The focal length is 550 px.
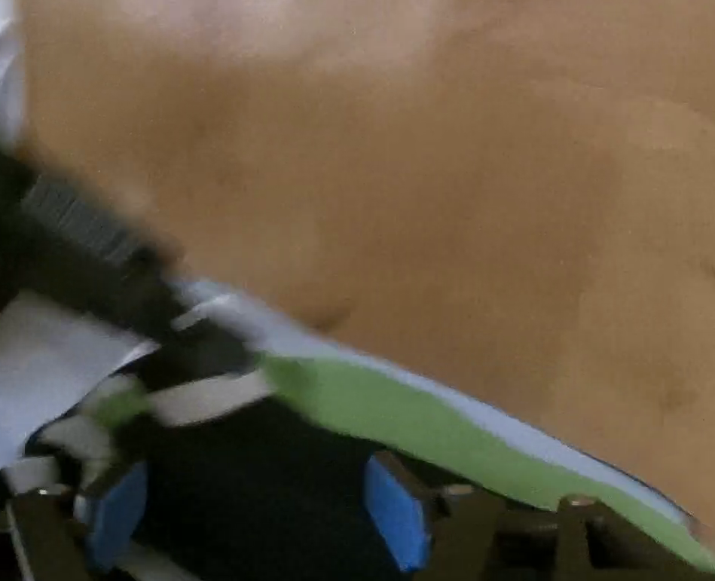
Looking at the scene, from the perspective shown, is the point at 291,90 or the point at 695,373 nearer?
the point at 695,373

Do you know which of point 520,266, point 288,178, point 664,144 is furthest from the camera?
point 288,178

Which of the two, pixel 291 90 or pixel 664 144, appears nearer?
pixel 664 144

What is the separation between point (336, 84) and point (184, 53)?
0.514 feet

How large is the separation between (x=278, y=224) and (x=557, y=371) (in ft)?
0.851

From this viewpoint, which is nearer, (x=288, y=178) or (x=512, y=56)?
(x=512, y=56)

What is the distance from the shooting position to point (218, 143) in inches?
19.01

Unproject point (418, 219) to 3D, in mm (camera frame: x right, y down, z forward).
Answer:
(46, -53, 421)

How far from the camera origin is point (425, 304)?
0.439 metres

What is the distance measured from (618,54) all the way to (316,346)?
30.3 centimetres

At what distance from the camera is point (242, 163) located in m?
0.479

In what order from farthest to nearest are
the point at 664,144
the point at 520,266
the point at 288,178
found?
1. the point at 288,178
2. the point at 520,266
3. the point at 664,144

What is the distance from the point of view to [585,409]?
39.5 centimetres

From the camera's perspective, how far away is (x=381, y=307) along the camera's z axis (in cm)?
45.9

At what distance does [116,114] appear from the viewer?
0.524 metres

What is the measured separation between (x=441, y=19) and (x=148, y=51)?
11.27 inches

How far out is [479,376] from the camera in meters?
0.431

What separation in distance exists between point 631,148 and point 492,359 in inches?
7.41

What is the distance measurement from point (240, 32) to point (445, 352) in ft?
1.022

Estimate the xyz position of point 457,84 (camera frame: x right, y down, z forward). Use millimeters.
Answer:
(74, -143, 374)

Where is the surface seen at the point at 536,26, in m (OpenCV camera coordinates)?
(0.125, -0.174, 0.334)

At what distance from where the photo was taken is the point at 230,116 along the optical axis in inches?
18.41

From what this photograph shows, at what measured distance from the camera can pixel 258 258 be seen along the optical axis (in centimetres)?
50.1
